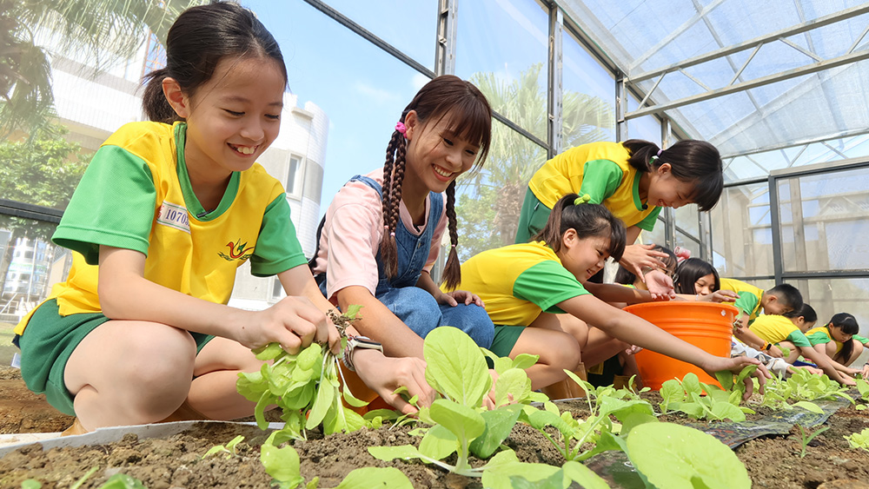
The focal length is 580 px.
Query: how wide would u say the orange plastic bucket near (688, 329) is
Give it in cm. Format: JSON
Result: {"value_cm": 33.6}
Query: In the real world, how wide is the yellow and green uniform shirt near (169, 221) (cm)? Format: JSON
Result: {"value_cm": 39.6}
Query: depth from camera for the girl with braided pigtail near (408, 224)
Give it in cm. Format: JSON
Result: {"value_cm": 138.5}
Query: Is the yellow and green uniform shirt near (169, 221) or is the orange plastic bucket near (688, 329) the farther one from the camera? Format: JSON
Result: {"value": "orange plastic bucket"}
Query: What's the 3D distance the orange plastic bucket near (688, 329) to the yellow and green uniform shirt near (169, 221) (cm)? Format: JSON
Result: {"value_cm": 141.6}
